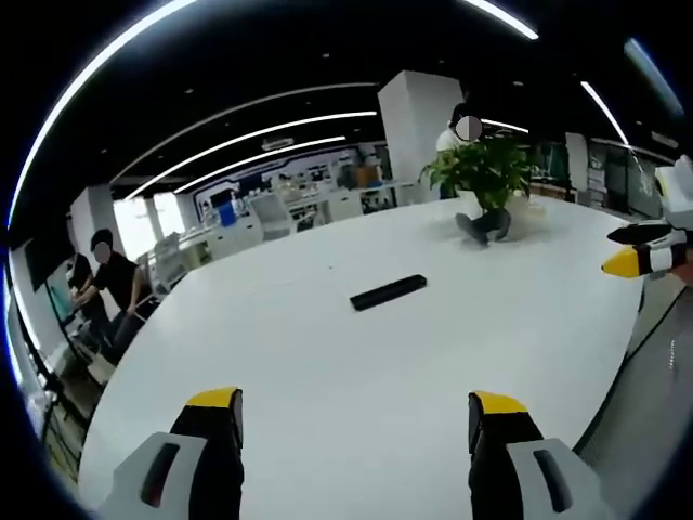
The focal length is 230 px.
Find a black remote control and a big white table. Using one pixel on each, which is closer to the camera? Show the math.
Black remote control: pixel (388, 294), depth: about 41.8 cm
Big white table: pixel (325, 368), depth: about 29.0 cm
Compare the depths: 29.0 < 41.8
Closer to the camera: big white table
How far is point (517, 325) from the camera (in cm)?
27.3
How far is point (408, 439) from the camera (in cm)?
17.9
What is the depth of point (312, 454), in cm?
17.8
